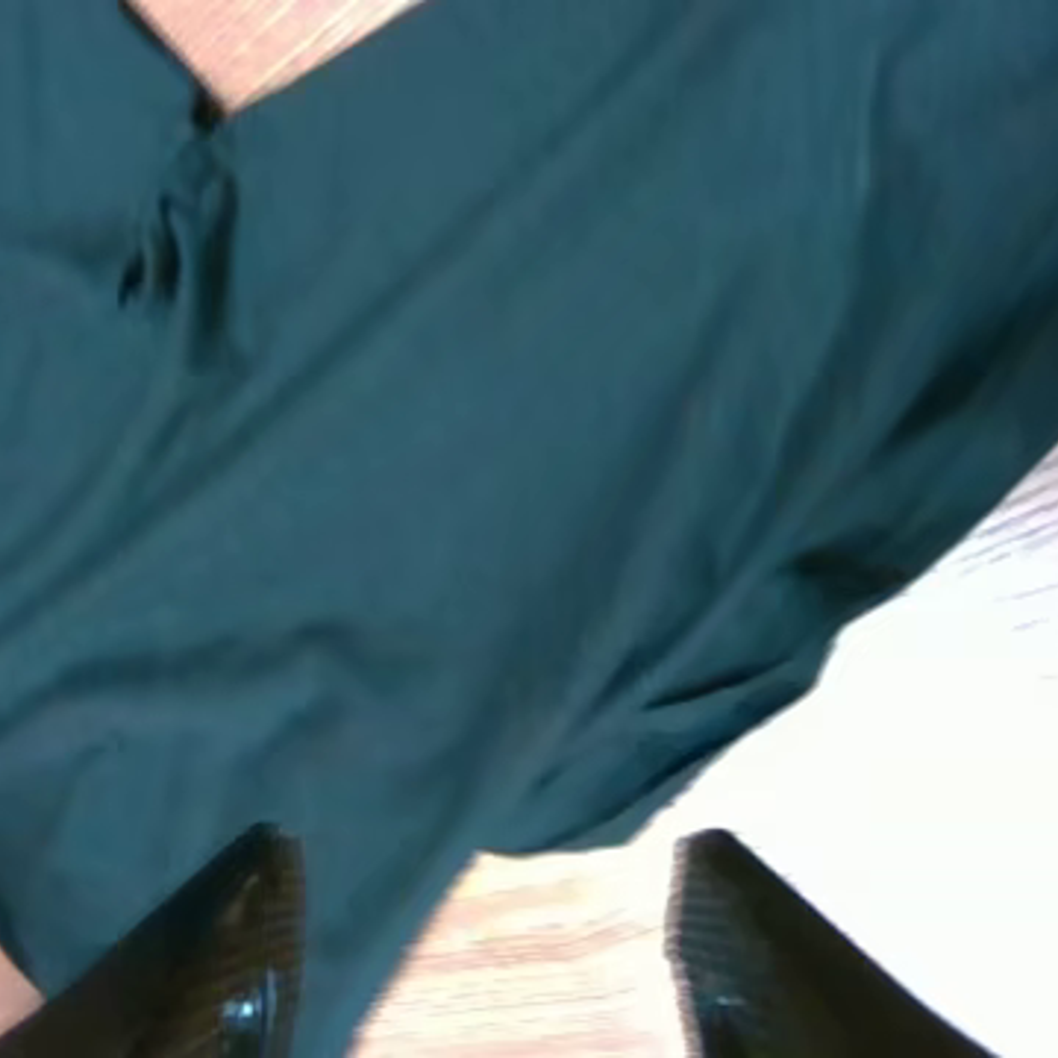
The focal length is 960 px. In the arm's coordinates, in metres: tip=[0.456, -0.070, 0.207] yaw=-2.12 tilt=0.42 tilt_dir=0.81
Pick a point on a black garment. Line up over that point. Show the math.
Black garment: at (412, 412)
Spot straight below the gripper: (781, 422)
Error right in the picture ≈ -0.124 m
Error up in the picture ≈ -0.010 m
Picture right, in the arm's axes = (cos(yaw), sin(yaw)) = (cos(-2.12), sin(-2.12)) = (-0.522, -0.853)
Picture up, in the arm's axes = (-sin(yaw), cos(yaw)) = (0.853, -0.522)
Move = error right × picture right + error up × picture up = -0.124 × (-0.522, -0.853) + (-0.010) × (0.853, -0.522) = (0.056, 0.111) m
Goal = tip + move = (0.456, -0.070) + (0.056, 0.111) = (0.512, 0.041) m
Distance to move = √(0.056² + 0.111²) = 0.124 m
Lined up to begin with (within 0.02 m)? 0.124 ≥ 0.02, so no
